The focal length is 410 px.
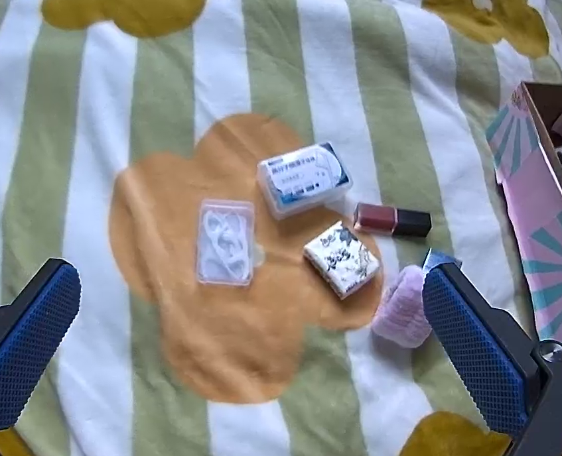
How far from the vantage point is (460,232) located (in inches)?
17.02

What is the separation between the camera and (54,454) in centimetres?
28.1

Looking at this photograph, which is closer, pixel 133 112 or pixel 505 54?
pixel 133 112

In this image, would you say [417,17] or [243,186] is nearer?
[243,186]

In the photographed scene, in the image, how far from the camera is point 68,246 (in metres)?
0.360

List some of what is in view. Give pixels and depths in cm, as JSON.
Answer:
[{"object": "pink box", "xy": [544, 234], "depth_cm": 38.2}]

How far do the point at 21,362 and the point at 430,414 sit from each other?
1.181 ft

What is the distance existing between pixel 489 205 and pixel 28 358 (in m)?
0.486

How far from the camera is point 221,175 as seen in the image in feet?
1.390

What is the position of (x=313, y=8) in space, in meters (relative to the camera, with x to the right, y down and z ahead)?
(0.046, -0.280, 0.471)

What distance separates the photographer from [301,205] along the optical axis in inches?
15.81

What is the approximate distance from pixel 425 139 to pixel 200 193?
10.80 inches

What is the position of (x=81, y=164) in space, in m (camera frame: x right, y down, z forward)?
(-0.212, -0.062, 0.393)

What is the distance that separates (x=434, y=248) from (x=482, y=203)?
0.303 ft

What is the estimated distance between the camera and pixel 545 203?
1.241ft

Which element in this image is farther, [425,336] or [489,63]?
[489,63]

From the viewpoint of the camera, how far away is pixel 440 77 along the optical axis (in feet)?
1.593

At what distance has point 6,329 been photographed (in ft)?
0.251
